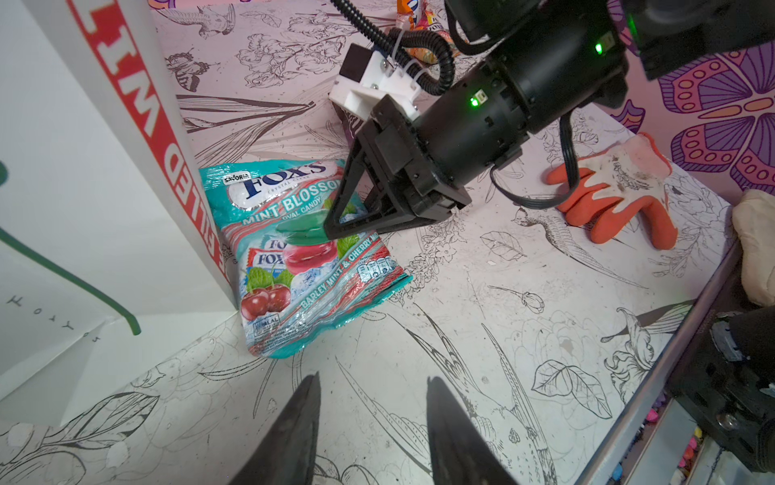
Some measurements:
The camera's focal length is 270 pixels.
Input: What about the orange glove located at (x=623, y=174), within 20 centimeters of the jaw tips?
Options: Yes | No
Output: No
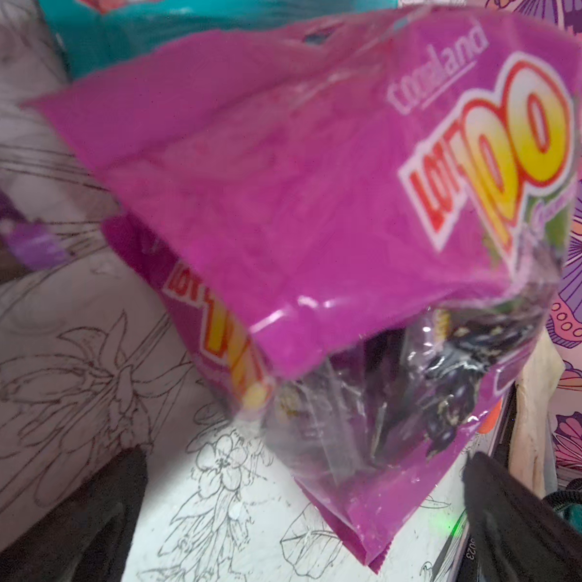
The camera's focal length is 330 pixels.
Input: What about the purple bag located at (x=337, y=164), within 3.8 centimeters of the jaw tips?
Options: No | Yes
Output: No
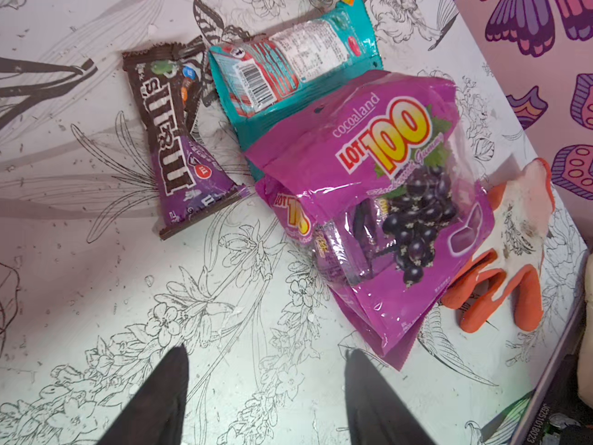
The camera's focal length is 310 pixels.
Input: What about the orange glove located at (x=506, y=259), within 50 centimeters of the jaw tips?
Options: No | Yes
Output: Yes
